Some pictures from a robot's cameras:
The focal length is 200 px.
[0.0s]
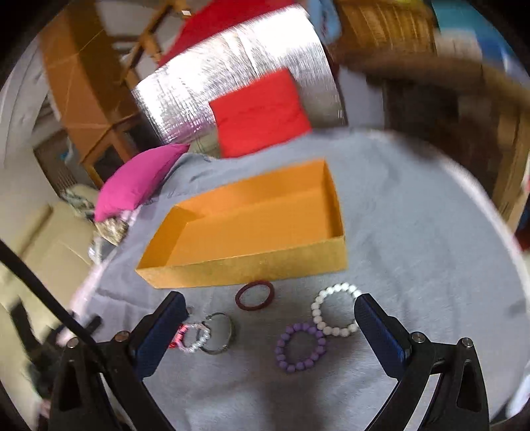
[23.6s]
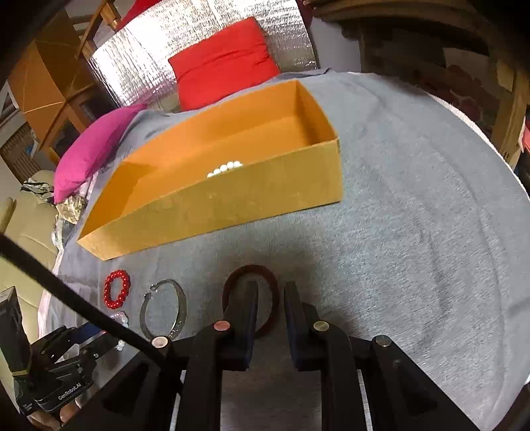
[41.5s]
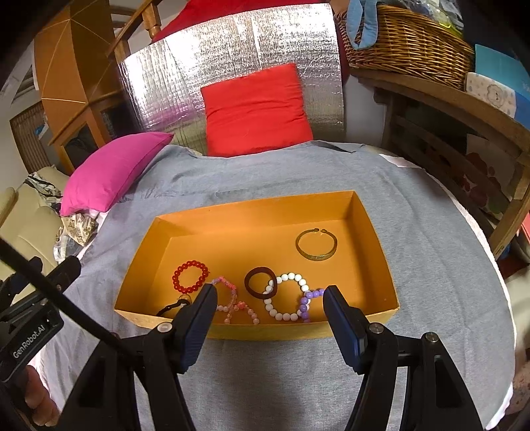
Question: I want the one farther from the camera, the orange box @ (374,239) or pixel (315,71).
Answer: Pixel (315,71).

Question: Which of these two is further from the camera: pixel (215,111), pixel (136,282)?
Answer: Pixel (215,111).

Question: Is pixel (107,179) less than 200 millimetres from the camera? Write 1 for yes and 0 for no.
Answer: 0

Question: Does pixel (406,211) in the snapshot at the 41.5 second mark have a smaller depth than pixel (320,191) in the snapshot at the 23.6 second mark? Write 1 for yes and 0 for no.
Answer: 0

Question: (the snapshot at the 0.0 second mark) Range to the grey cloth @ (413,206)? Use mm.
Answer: ~288 millimetres.

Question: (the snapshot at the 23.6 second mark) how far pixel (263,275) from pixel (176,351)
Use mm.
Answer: ~98 millimetres.

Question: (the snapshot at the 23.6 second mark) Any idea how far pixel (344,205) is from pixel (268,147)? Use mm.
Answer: ~136 millimetres.

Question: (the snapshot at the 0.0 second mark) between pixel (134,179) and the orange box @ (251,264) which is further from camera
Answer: Pixel (134,179).

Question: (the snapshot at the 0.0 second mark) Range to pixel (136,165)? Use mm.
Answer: ~652 millimetres.

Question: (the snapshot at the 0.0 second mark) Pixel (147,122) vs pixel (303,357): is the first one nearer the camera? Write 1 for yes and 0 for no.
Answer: 0

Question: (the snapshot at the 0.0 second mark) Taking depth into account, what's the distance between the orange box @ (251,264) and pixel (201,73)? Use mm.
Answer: ~999 millimetres.

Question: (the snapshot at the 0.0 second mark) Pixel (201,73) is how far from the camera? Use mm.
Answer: ~727 millimetres.

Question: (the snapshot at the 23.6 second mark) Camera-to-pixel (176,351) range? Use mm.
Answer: ~63 millimetres.

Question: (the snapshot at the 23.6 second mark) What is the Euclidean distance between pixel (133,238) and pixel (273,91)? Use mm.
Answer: ~276 millimetres.

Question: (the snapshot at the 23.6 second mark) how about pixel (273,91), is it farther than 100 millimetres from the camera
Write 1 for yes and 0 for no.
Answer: 1

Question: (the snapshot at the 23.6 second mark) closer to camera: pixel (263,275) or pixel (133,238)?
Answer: Pixel (263,275).

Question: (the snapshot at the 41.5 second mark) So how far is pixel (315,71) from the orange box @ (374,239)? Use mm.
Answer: ~801 millimetres.

